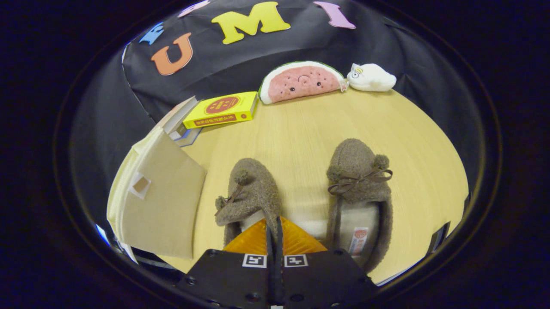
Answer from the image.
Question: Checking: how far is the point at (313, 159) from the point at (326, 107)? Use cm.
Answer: 23.5

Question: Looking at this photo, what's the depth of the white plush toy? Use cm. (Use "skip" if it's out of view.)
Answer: 30.8

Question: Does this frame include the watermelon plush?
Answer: Yep.

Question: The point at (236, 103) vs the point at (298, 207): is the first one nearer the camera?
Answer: Nope.

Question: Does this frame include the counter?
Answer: Yep.

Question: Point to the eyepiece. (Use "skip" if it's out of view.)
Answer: skip

